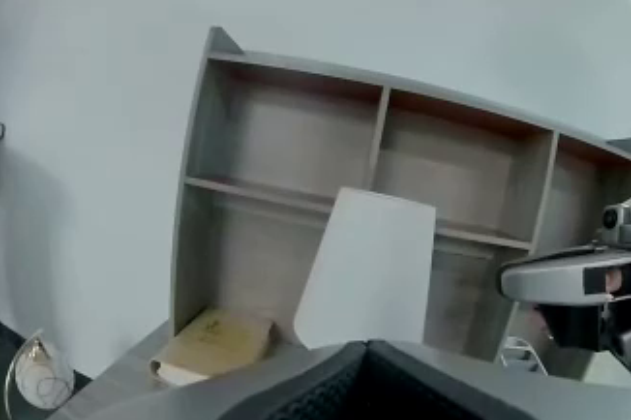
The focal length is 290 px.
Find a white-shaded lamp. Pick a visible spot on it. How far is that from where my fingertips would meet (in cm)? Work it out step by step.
Where the fingertips would meet: at (377, 339), depth ≈ 11.0 cm
White-shaded lamp: at (368, 279), depth ≈ 29.3 cm
Ahead = object depth - fingertip depth = 29.3 - 11.0 = 18.3 cm
Right of the fingertips ≈ 0.3 cm
Down from the fingertips ≈ 2.3 cm
Total distance = sqrt(ahead^2 + right^2 + down^2) = sqrt(18.3^2 + 0.3^2 + 2.3^2) = 18.4 cm
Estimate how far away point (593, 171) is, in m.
0.594
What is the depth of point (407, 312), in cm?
29.8
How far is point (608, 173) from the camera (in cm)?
57.1
